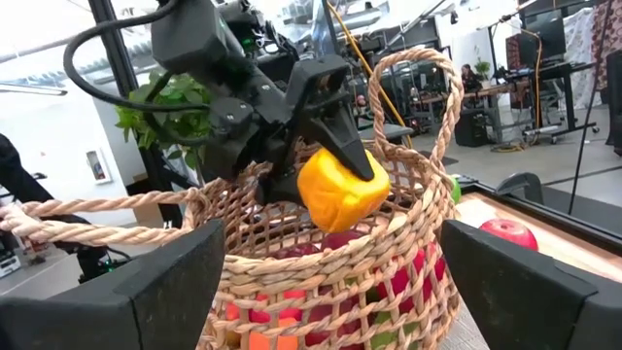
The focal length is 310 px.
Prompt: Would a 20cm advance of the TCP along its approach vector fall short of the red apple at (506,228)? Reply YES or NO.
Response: YES.

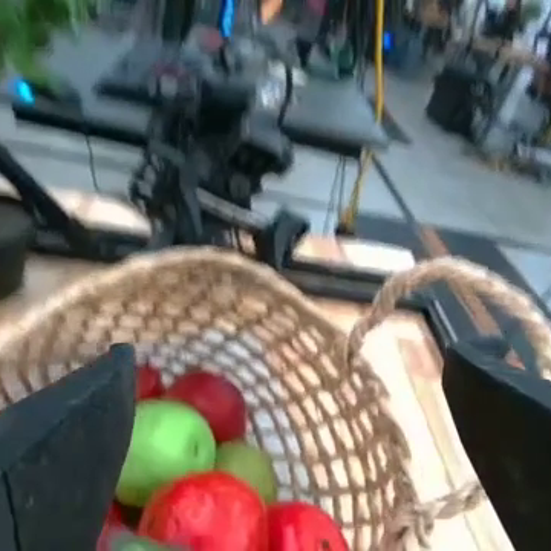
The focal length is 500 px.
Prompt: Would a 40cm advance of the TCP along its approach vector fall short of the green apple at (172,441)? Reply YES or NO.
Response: NO.

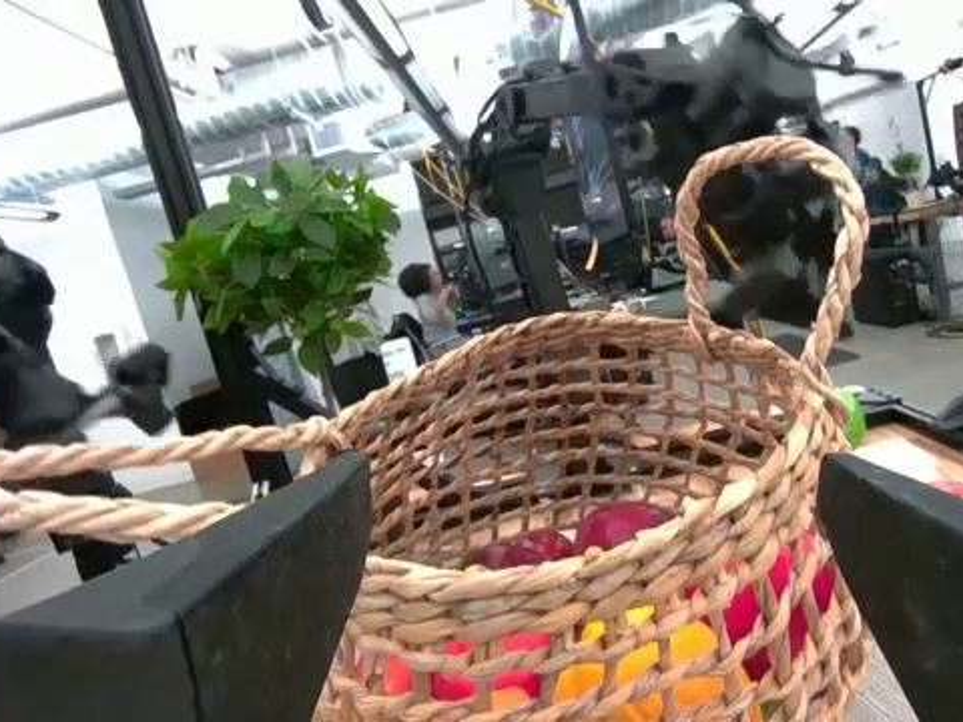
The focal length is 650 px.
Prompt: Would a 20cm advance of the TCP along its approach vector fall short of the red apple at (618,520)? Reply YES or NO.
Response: YES.

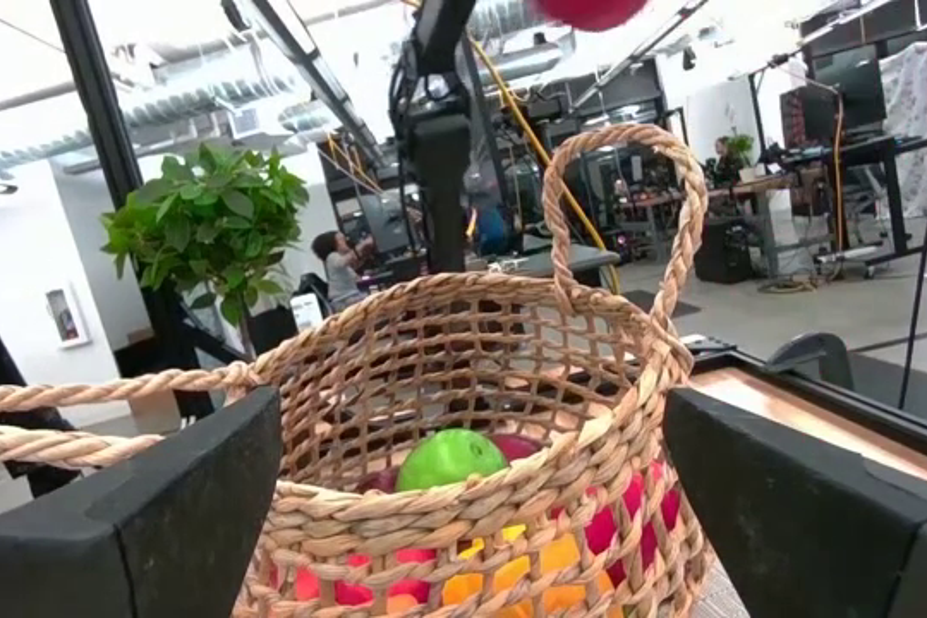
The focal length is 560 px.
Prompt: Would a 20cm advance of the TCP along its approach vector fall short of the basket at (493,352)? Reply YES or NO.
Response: YES.

